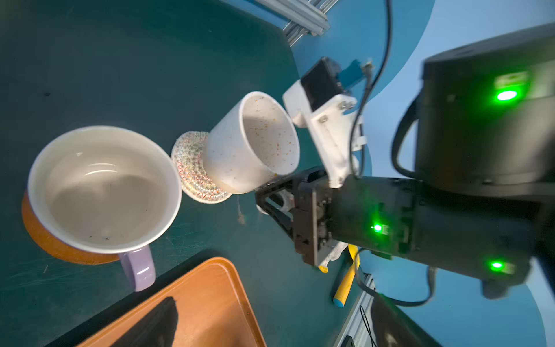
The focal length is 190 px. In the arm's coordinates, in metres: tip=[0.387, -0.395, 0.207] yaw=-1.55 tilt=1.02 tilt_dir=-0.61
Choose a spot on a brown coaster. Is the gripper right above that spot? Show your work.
Brown coaster: pixel (55, 247)
Spot straight below the gripper: (157, 275)
Offset right in the image ≈ -0.088 m
Offset up in the image ≈ 0.029 m
Image right, in the arm's axes = (cos(yaw), sin(yaw)) = (cos(-1.55), sin(-1.55)) = (0.021, -1.000)
Image up, in the arm's axes = (-sin(yaw), cos(yaw)) = (1.000, 0.021)
Move = offset right × image right + offset up × image up = -0.088 × (0.021, -1.000) + 0.029 × (1.000, 0.021) = (0.027, 0.089) m
Target = tip + move = (0.387, -0.395) + (0.027, 0.089) = (0.414, -0.306) m
Distance to move = √(0.027² + 0.089²) = 0.093 m
Lined up (within 0.02 m)? 0.093 ≥ 0.02, so no
